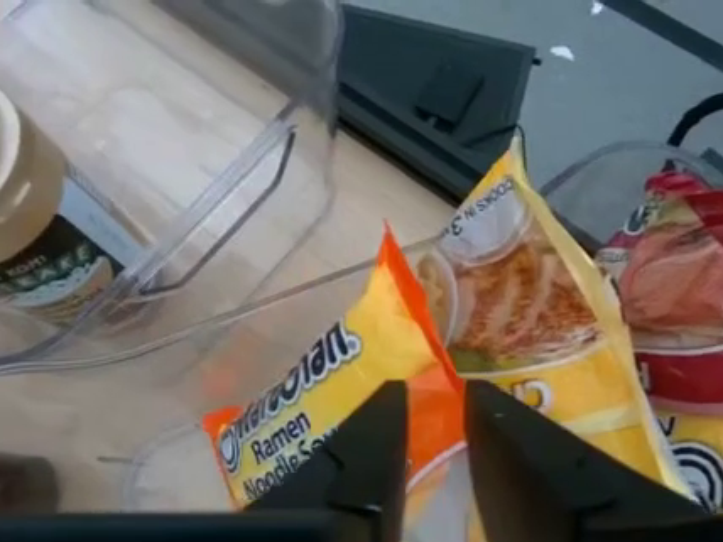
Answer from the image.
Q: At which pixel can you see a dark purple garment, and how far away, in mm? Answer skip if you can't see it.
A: skip
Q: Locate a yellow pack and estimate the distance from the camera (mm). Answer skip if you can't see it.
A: <548, 338>, 148 mm
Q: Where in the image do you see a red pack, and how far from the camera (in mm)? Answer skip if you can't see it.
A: <717, 304>, 142 mm
